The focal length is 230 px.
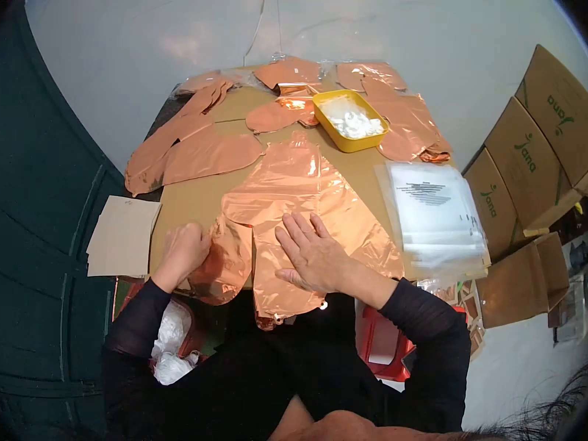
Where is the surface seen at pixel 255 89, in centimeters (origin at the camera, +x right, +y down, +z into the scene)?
(-12.1, -41.9, 62.7)

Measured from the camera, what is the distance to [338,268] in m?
0.334

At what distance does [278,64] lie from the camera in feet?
2.294

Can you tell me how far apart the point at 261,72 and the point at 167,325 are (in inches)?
45.13

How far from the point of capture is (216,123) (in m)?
0.567

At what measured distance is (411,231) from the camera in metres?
0.409

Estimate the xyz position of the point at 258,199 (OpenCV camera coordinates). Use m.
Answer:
(-0.071, -0.041, 0.446)

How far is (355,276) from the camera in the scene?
32.1 cm

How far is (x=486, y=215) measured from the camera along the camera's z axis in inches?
42.02

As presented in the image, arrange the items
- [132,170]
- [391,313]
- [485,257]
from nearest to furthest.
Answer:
[391,313], [485,257], [132,170]

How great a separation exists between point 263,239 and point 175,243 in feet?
0.510

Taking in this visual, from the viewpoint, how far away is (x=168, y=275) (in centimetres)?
29.5

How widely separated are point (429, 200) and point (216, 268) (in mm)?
470

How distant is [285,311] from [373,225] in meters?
0.229

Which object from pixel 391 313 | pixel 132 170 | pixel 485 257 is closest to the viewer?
pixel 391 313

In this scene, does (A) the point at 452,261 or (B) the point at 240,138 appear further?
(B) the point at 240,138

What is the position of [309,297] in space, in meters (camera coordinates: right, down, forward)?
(0.026, 0.129, 0.363)

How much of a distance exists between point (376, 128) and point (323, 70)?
1.220 feet

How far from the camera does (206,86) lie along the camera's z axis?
64.2 cm

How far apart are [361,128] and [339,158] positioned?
8.8 cm

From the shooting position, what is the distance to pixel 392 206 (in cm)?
43.7

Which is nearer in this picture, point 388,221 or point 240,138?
point 388,221

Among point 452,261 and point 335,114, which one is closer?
point 452,261
